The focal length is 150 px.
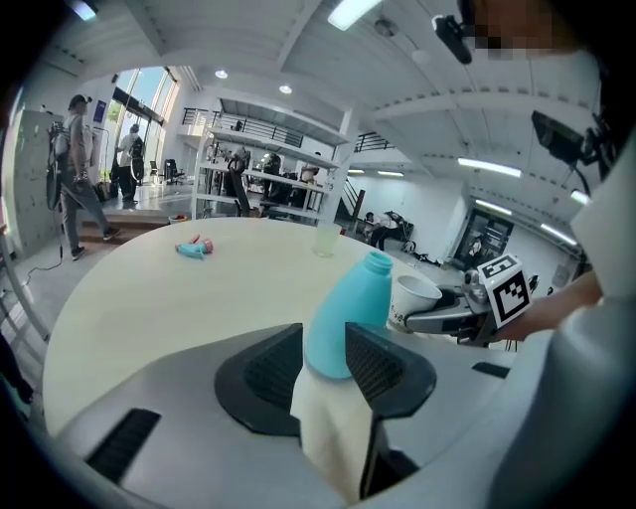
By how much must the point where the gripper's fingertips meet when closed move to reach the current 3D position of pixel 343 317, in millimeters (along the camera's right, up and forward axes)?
(12, -4, 17)

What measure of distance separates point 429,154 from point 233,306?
4.83 meters

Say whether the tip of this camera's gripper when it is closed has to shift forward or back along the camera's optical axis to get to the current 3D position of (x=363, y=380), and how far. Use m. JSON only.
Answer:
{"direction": "back", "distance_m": 0.037}

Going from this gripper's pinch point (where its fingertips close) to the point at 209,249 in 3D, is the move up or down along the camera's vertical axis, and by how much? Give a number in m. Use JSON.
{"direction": "up", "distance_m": 0.062}

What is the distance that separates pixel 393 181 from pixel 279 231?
5.94 metres

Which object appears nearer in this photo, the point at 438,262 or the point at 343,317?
the point at 343,317

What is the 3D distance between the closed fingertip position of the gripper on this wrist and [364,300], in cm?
3.3

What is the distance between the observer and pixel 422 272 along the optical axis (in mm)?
3205

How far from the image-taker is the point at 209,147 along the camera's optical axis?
49.98 inches

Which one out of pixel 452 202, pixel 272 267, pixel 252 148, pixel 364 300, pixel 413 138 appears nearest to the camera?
pixel 364 300

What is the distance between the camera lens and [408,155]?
3094 mm

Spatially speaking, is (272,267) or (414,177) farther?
(414,177)

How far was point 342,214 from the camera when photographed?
586.6 centimetres

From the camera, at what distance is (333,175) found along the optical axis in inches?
89.15

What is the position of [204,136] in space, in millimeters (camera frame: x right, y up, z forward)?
(-1296, 1288, 1150)

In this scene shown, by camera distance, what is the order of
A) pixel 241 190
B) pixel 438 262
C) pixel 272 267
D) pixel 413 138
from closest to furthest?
pixel 272 267 < pixel 241 190 < pixel 413 138 < pixel 438 262

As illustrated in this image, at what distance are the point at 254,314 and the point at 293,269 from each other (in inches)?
6.46

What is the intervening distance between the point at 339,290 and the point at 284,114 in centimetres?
227.3

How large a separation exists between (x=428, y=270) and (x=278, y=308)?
4396 millimetres

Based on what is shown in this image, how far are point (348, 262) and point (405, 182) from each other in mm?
5769

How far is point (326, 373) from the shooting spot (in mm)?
142

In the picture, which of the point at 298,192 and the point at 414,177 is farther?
the point at 414,177

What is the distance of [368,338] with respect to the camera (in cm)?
7.3

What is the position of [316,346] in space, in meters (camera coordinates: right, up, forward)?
(-0.005, -0.100, 0.145)

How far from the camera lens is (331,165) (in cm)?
212.5

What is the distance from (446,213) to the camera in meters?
3.79

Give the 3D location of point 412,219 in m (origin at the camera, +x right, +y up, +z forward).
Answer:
(3.166, 1.174, 4.672)
